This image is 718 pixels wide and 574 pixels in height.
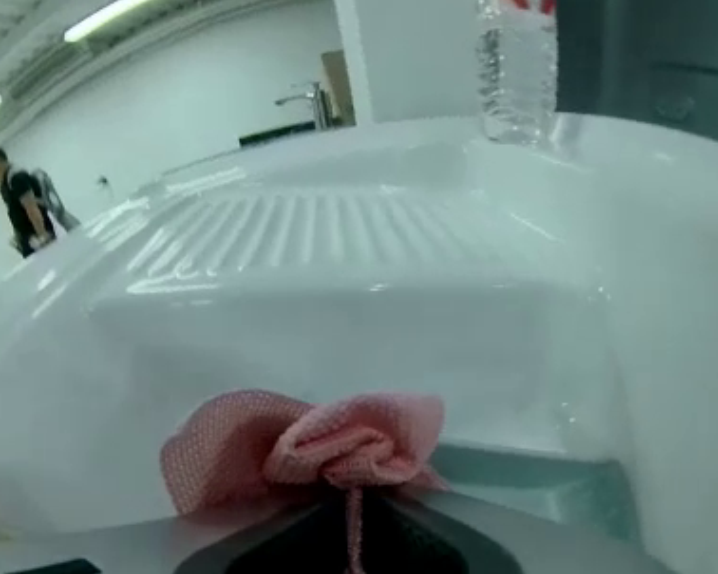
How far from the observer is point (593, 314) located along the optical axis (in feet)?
0.454

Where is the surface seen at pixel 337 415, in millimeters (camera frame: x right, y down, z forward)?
(-8, 44, 92)

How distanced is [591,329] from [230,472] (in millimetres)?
192

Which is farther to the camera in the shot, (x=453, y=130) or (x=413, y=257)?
(x=453, y=130)

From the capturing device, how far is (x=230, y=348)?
131 mm

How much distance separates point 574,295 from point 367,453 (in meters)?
0.145

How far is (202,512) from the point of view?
0.064 meters

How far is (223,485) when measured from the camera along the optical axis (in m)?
0.074

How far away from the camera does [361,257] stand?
165mm

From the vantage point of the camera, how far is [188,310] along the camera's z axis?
13.2 cm

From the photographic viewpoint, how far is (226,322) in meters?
0.133

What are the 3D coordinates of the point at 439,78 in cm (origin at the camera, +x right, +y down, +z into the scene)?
(9.8, -26.3, 32.3)

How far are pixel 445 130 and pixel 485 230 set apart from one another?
0.164 meters

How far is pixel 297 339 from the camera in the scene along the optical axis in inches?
5.35

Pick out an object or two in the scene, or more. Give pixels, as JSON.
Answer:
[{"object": "pink mesh scrubber", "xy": [308, 443]}]

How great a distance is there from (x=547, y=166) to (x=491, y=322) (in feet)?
0.464

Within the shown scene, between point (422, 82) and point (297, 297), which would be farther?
point (422, 82)

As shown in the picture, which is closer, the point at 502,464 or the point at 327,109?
the point at 502,464
